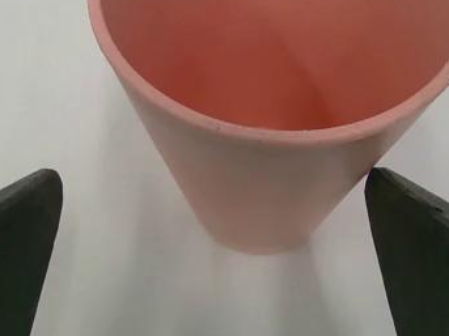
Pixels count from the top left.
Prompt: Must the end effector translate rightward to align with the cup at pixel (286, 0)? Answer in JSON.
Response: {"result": true}

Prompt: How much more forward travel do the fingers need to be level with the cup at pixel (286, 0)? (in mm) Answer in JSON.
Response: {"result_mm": 51}

